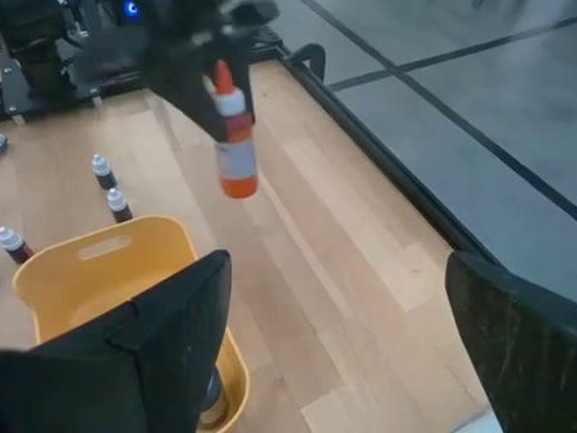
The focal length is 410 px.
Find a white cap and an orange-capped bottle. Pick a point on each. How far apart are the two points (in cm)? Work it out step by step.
White cap: at (116, 196), depth ≈ 46.2 cm
Orange-capped bottle: at (236, 160), depth ≈ 34.2 cm
Offset in the image plane ≈ 16.0 cm
Depth offset = 46.2 - 34.2 = 12.0 cm
Distance = √(offset in the image plane² + depth offset²) = √(16.0² + 12.0²) = 20.0 cm
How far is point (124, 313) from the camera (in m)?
0.07
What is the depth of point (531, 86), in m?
2.45
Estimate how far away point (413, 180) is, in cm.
52.2
